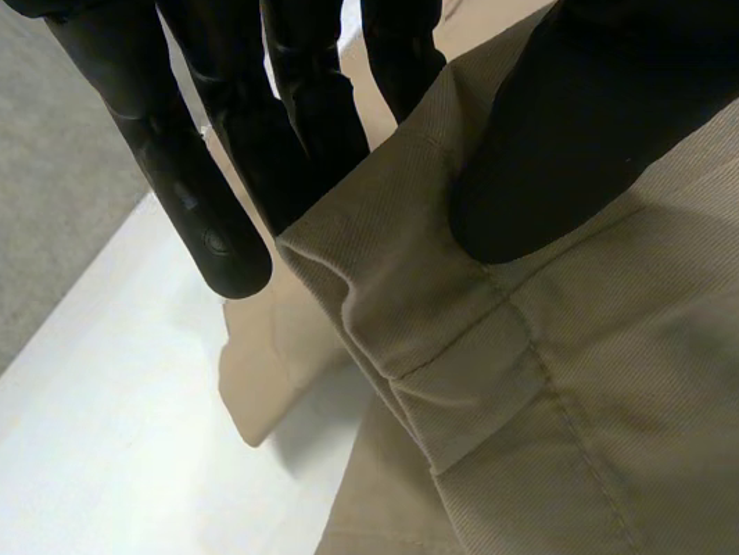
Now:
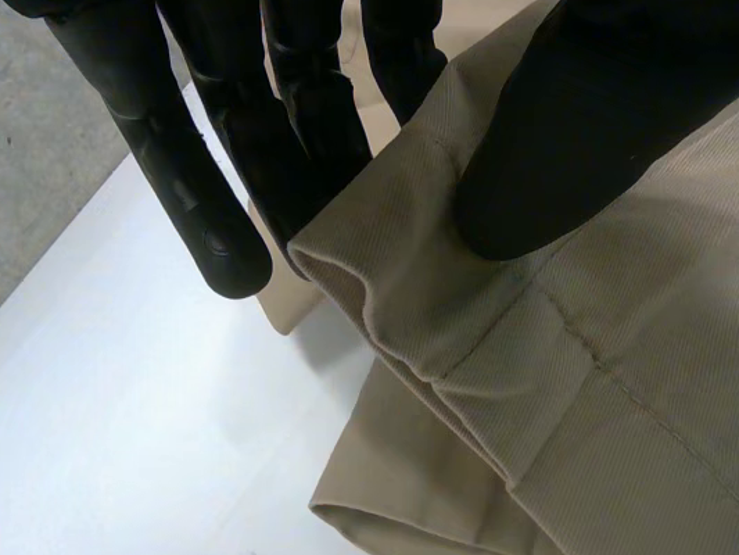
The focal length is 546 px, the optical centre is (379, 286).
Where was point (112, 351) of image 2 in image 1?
[92, 451]
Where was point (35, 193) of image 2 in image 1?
[19, 282]
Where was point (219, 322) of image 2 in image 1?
[197, 421]
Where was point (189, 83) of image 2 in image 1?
hidden
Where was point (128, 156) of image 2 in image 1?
[112, 240]
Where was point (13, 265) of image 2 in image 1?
out of view
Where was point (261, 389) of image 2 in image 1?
[237, 496]
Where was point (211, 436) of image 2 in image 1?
[188, 548]
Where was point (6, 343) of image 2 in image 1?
out of view
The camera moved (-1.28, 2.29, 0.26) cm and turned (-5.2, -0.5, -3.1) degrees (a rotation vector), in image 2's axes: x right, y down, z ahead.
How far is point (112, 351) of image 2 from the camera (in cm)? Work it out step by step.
Same point in image 1: (92, 451)
Lens distortion: small
Without the rotation = (92, 451) rotated by (5.2, 0.5, 3.1) degrees = (97, 383)
Disparity in y = 383 - 351 = 32 px
Pixels from centre = 383 - 286 = 97 px
Depth = (focal length * move down - pixels from centre * move ahead) / disparity = (546 * 2.29 - 97 * 0.26) / 32 = (1250.34 - 25.22) / 32 = 1225.12 / 32 = 38.3 cm
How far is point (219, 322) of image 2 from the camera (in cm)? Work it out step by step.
Same point in image 1: (197, 421)
Lens distortion: small
Without the rotation = (197, 421) rotated by (5.2, 0.5, 3.1) degrees = (200, 360)
Disparity in y = 360 - 322 = 38 px
Pixels from centre = 360 - 286 = 74 px
Depth = (focal length * move down - pixels from centre * move ahead) / disparity = (546 * 2.29 - 74 * 0.26) / 38 = (1250.34 - 19.24) / 38 = 1231.1 / 38 = 32.4 cm
